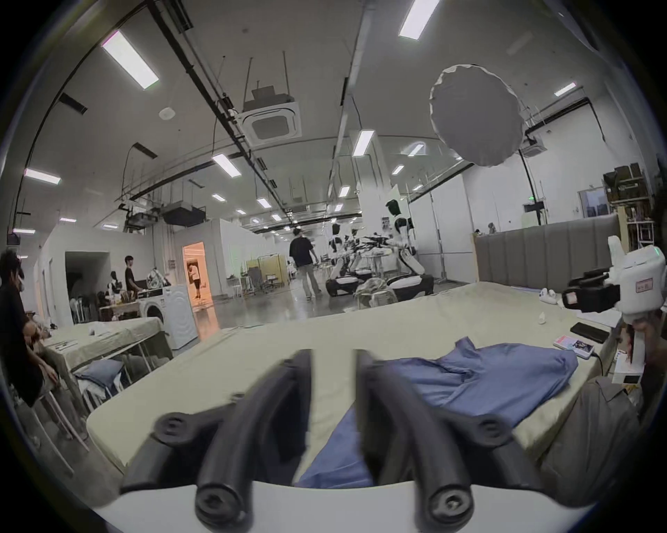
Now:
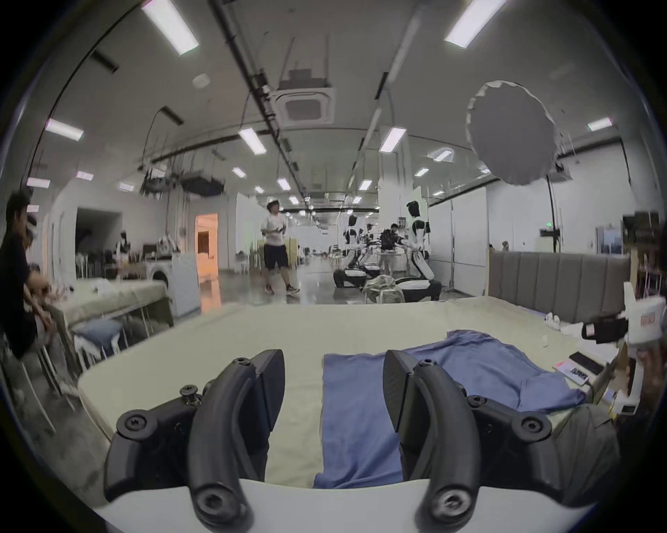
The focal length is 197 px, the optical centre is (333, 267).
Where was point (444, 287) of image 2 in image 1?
[436, 279]
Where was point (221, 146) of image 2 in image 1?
[197, 175]
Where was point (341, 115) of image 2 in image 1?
[309, 126]
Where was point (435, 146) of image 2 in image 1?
[406, 142]
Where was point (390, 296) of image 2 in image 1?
[382, 297]
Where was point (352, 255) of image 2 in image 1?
[341, 263]
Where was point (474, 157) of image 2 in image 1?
[444, 146]
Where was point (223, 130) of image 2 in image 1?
[196, 159]
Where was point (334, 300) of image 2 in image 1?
[330, 310]
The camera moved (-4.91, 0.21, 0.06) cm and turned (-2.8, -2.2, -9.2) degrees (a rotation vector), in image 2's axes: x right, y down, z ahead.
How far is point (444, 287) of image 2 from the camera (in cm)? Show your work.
Match in image 1: (436, 279)
Lens distortion: too large to triangulate
Depth ≈ 361.1 cm
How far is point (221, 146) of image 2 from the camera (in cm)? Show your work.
Match in image 1: (197, 175)
Lens distortion: too large to triangulate
Depth ≈ 623.7 cm
